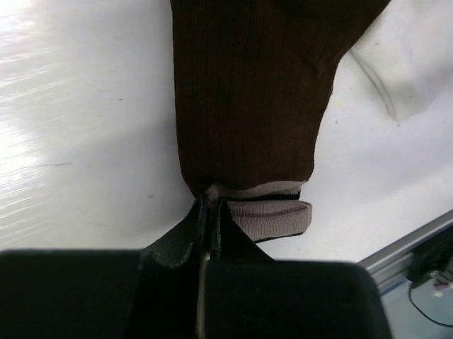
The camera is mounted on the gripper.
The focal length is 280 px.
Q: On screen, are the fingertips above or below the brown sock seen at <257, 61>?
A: below
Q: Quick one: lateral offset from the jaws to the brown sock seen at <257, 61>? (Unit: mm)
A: right: 19
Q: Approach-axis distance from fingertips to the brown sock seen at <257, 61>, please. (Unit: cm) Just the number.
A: 3.3
